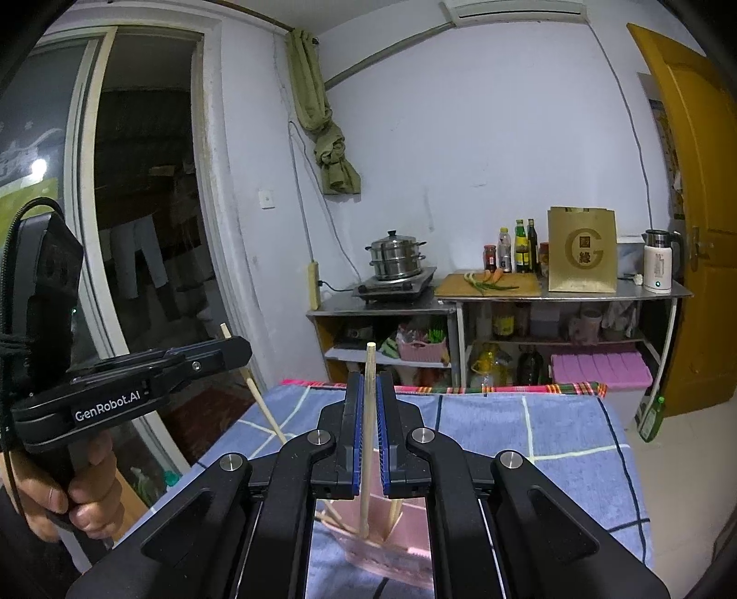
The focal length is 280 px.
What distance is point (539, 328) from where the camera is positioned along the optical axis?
124.4 cm

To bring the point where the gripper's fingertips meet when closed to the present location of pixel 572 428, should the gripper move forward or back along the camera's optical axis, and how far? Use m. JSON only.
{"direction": "forward", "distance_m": 0.230}

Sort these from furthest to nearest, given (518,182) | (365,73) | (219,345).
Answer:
(365,73), (518,182), (219,345)

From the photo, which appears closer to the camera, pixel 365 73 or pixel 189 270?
pixel 365 73

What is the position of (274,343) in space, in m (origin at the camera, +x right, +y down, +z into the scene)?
(-0.425, 0.157, 1.262)

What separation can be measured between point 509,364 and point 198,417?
215.5 cm

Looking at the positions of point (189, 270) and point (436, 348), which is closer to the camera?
point (436, 348)

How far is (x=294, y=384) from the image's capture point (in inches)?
27.49

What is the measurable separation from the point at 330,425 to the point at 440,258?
5.049 feet

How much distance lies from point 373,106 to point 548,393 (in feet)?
5.513

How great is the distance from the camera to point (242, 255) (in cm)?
113.5

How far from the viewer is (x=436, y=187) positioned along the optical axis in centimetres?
140.8

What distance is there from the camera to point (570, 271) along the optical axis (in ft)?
2.808

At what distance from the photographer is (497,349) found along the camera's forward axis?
144.2 centimetres

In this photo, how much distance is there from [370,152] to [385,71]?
555 mm

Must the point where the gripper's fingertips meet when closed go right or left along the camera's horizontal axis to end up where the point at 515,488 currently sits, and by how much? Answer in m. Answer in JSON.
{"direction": "right", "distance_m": 0.038}

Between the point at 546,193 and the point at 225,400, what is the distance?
2.496m

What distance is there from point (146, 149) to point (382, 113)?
2469mm

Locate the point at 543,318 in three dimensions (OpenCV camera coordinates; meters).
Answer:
(0.889, 0.043, 1.224)

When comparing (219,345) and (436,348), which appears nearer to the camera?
(219,345)

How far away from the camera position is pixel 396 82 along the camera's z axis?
1.252 metres

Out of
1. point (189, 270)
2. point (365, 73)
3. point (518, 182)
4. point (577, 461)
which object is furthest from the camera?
point (189, 270)

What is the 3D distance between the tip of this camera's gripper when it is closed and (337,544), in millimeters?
312

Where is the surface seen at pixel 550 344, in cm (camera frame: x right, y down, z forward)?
(92.9, 17.8, 120.6)

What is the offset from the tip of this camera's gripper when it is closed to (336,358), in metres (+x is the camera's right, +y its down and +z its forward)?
(-0.156, 0.226, 1.367)

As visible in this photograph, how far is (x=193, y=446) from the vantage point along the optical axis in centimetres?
142.7

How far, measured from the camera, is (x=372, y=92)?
1.335 metres
